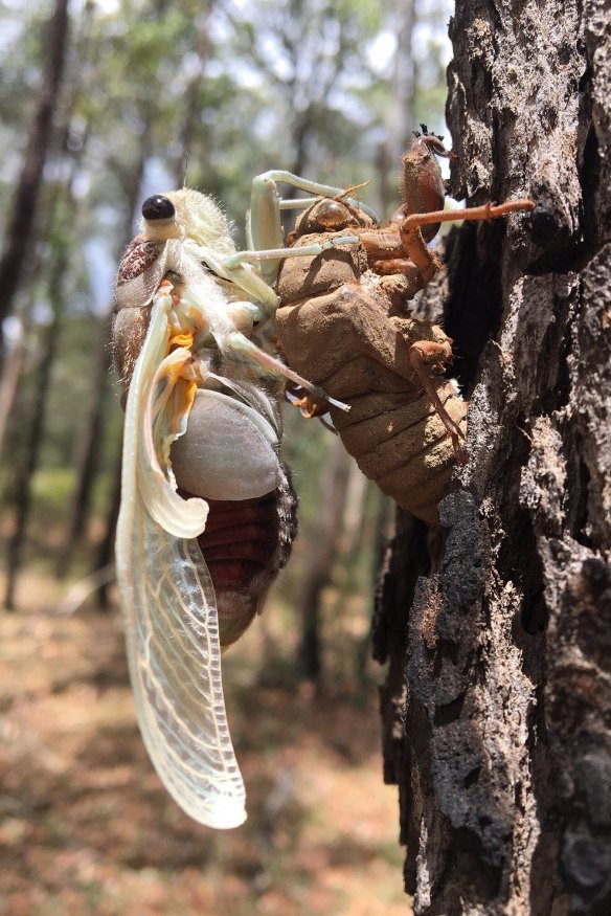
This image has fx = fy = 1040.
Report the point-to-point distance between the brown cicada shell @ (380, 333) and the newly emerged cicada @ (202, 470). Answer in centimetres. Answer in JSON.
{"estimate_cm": 2.4}
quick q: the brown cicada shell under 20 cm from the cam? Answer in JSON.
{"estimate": true}
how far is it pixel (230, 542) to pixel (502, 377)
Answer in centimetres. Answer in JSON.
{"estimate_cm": 3.5}
